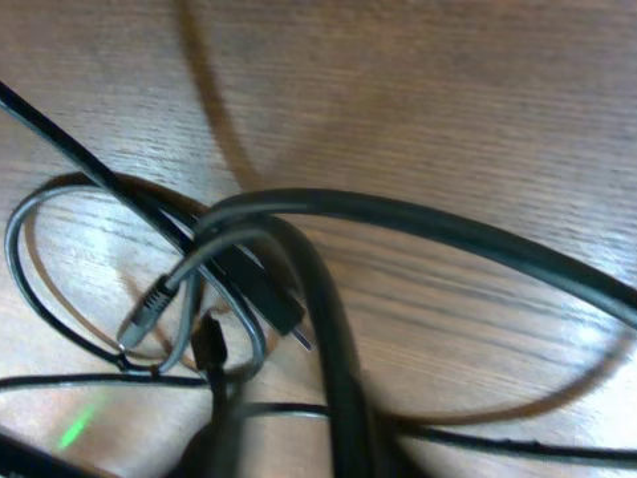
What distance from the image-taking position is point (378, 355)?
6.89 inches

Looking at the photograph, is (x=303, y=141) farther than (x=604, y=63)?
Yes

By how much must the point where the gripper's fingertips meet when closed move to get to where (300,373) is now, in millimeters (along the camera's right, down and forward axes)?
(-5, 27, 103)

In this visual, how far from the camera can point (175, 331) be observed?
0.699 feet

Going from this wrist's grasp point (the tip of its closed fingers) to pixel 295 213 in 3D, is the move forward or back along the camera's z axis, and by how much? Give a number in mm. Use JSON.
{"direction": "forward", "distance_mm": 44}

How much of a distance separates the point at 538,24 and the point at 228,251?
0.368 ft

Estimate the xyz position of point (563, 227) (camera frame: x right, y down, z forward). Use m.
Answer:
(0.068, -0.003, 0.121)

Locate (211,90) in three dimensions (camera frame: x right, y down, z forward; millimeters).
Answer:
(-33, -46, 133)

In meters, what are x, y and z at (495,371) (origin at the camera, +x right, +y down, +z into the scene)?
(0.065, 0.048, 0.160)

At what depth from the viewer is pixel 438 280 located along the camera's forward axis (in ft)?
0.477

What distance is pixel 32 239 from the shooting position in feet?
0.697

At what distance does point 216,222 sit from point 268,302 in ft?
0.114

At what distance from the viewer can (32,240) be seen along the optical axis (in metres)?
0.213

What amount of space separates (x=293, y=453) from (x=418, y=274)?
0.155 metres

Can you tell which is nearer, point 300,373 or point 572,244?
point 572,244

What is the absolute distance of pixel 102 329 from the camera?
240 mm

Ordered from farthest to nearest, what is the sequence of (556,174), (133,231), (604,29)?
(133,231) > (556,174) > (604,29)

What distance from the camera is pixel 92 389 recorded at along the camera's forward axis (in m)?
0.293

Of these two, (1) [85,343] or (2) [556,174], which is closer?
(2) [556,174]

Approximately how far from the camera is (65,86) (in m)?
0.151

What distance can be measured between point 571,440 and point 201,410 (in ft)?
0.623

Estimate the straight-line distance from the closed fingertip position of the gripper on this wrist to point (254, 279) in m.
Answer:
0.068

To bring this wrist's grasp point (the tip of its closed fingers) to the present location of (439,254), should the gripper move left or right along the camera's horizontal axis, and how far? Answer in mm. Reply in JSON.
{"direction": "right", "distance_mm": 42}

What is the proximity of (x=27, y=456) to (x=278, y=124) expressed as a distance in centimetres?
49.0

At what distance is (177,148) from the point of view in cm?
15.0

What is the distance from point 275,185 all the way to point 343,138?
0.099 feet

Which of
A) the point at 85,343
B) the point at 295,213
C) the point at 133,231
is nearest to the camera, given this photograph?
the point at 295,213
